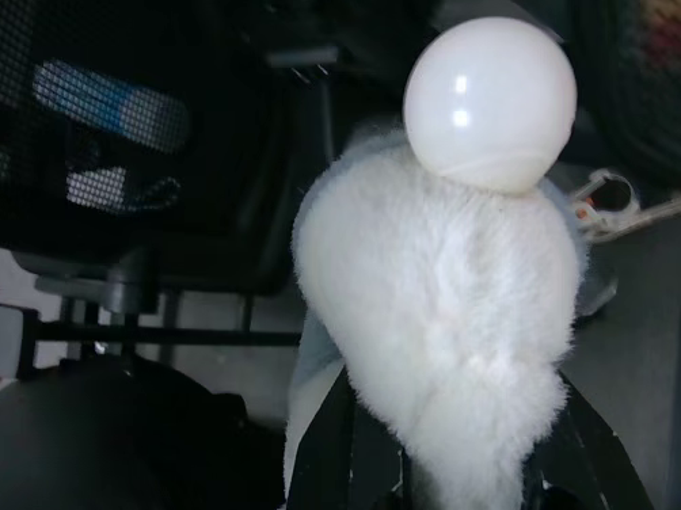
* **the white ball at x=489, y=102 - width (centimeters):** 2.3
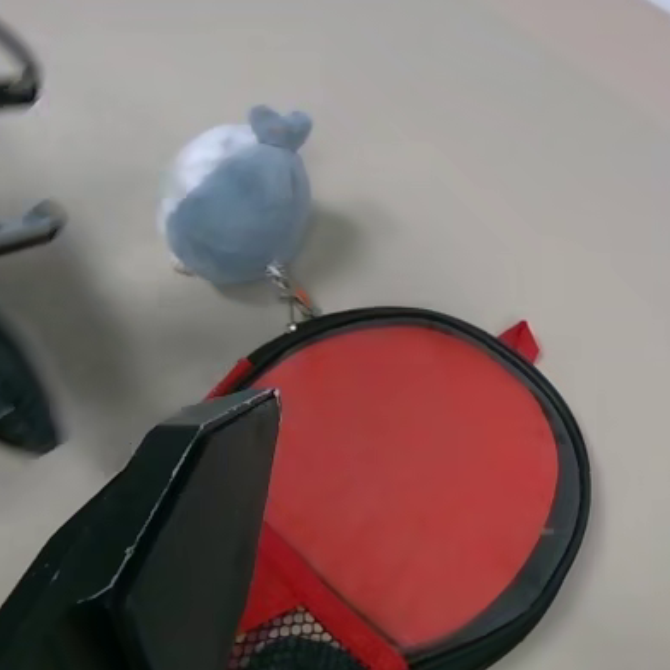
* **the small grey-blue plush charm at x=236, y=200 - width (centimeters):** 6.6
